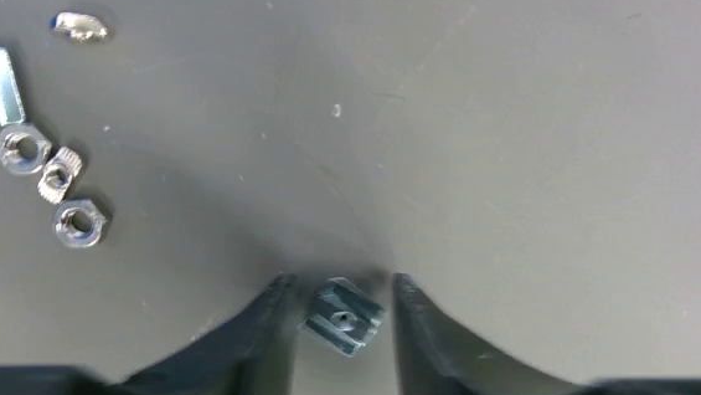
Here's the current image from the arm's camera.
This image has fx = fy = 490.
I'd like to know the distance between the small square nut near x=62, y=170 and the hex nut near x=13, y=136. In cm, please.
1.5 centimeters
